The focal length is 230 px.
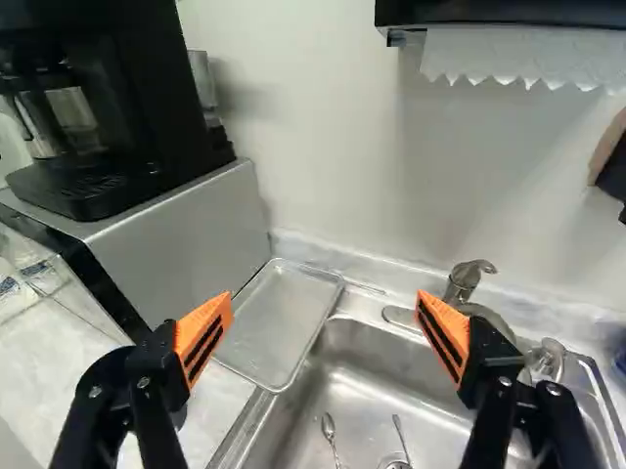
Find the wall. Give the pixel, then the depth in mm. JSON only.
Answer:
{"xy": [324, 147], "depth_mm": 518}

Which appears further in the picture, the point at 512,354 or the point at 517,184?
the point at 517,184

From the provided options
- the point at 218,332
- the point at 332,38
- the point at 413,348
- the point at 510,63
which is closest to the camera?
the point at 218,332

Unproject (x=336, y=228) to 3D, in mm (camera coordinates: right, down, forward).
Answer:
(39, -44, 628)

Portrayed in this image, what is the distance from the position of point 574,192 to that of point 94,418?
62.2 centimetres

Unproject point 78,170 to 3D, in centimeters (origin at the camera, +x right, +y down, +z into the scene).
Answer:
(-38.8, -11.8, 36.1)

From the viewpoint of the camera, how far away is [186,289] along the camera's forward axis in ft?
1.447

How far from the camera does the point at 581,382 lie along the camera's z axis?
0.439 meters

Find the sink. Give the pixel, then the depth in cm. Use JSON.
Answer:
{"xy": [365, 382], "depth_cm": 62.3}

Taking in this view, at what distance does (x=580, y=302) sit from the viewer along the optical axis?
0.478m

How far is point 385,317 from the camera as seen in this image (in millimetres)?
564

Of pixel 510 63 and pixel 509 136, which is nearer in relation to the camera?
pixel 510 63

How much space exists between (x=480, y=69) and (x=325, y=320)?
50.2 cm

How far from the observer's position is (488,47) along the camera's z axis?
199mm

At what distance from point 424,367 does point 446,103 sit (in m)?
0.552

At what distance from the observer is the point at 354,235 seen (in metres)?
0.619

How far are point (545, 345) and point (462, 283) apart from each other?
0.212 metres

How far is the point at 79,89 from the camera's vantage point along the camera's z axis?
1.133 feet

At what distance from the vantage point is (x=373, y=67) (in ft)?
1.328
